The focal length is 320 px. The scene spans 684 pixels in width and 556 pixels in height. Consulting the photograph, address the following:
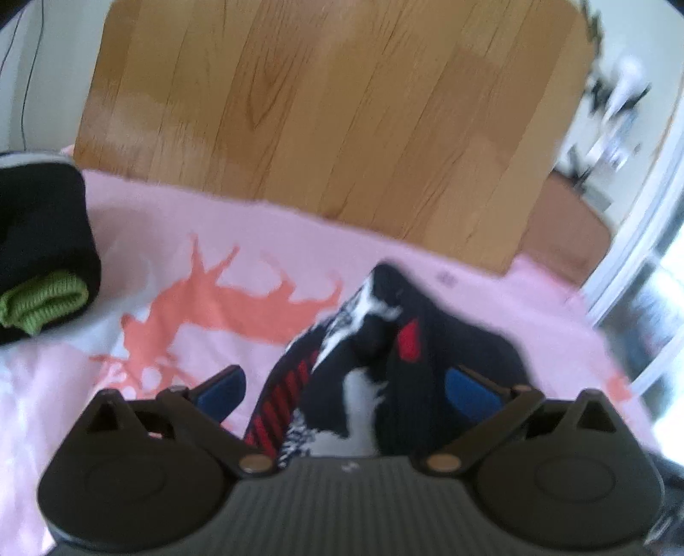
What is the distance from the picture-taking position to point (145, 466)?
50 mm

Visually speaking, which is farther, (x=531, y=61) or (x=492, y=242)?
(x=492, y=242)

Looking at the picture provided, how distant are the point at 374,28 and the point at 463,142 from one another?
211 mm

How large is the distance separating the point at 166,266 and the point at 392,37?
382 millimetres

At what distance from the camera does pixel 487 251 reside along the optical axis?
523 mm

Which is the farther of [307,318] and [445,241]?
[445,241]

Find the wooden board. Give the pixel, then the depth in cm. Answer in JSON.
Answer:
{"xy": [334, 107], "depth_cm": 36.7}

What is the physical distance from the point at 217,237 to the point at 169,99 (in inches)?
8.86

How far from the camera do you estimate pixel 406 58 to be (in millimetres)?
332

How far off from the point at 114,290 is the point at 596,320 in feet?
3.072

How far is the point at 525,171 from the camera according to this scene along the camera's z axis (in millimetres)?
448

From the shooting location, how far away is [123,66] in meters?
0.263

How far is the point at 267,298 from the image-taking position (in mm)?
261

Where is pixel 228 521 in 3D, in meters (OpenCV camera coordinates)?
(-0.020, 0.038, 0.040)

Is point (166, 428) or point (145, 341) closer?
point (166, 428)

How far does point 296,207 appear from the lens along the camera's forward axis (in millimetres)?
443

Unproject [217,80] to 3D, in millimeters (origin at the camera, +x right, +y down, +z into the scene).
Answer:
(-171, -277, 317)

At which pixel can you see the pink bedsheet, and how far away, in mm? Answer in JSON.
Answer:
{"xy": [141, 223], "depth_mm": 272}

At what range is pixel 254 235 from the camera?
0.336 meters
